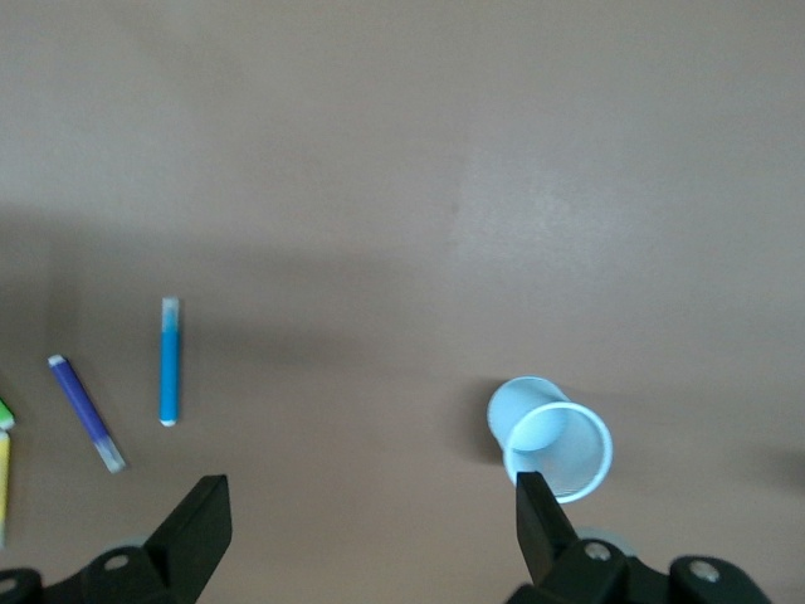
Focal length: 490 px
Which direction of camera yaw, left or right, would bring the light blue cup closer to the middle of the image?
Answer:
Right
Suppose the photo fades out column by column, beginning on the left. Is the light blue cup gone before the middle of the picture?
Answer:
No
